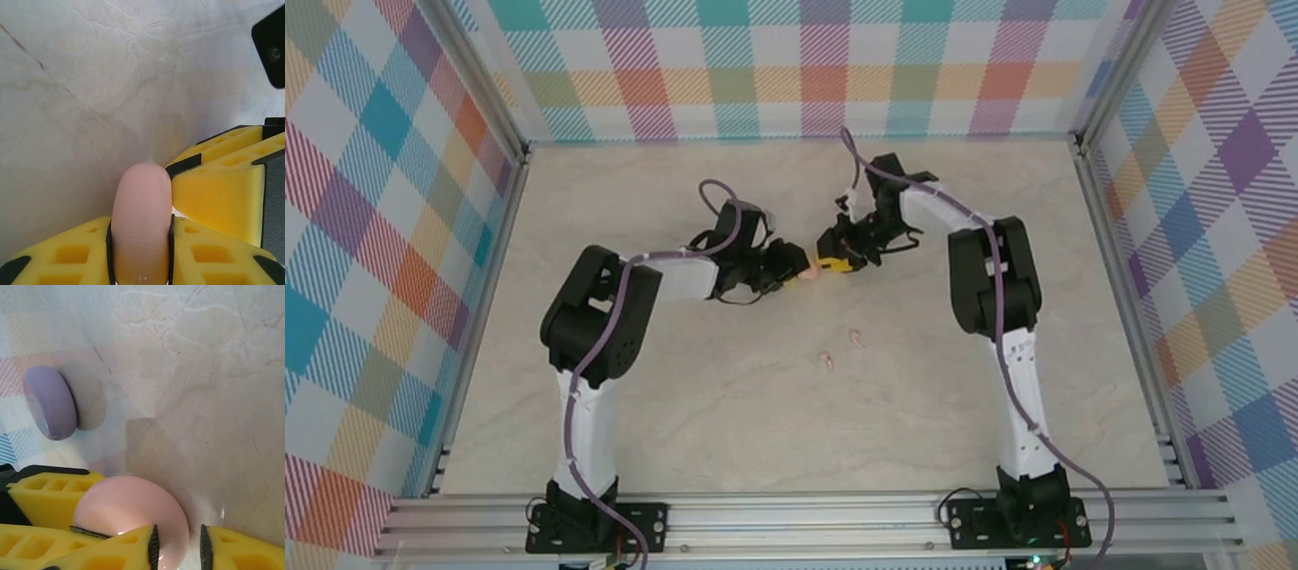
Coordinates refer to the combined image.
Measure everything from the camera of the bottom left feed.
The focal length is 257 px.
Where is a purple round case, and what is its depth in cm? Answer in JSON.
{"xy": [50, 402], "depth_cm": 14.9}
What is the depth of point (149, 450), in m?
0.112
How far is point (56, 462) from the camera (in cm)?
27.0
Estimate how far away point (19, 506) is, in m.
0.125
